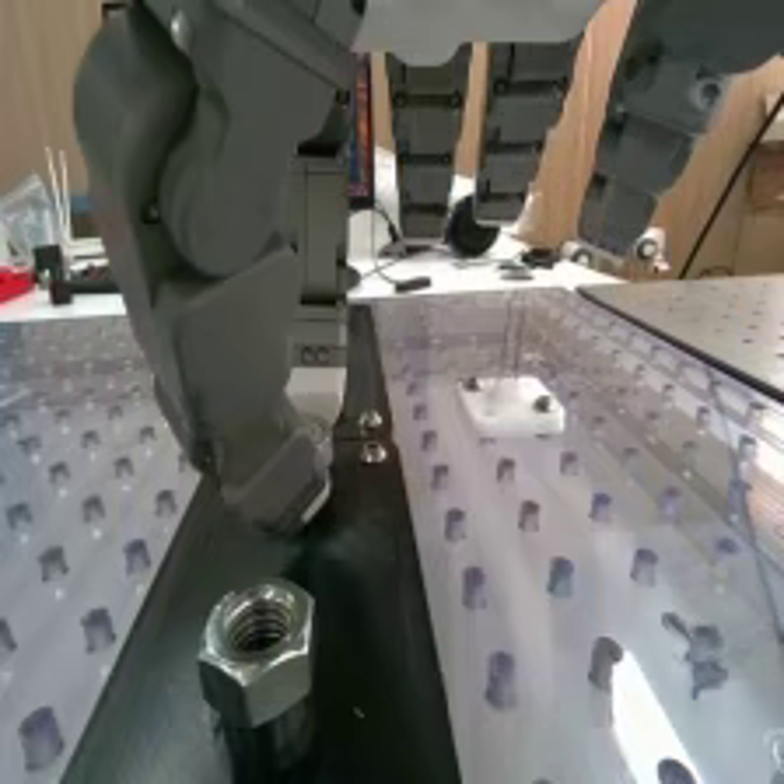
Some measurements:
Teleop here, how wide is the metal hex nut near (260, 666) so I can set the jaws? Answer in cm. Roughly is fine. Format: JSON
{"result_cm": 2}
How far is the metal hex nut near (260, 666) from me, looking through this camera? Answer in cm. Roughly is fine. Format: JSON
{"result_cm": 8}
